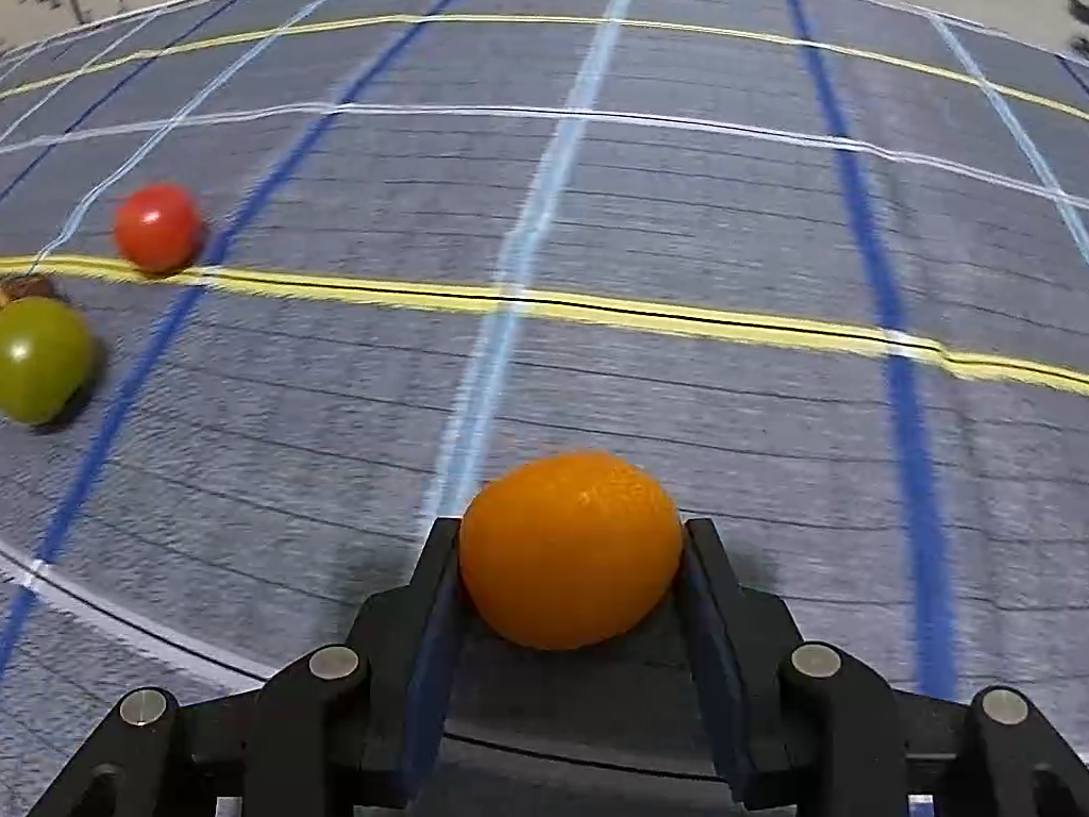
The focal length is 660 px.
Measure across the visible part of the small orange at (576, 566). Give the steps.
Physical span ≈ 3.3 cm
Endpoints: (540, 457), (602, 643)
Span in pixels = √((602 - 540)² + (643 - 457)²) = 196 px
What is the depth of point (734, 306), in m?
0.17
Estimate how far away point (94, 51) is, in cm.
39.3
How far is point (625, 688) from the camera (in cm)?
11.1
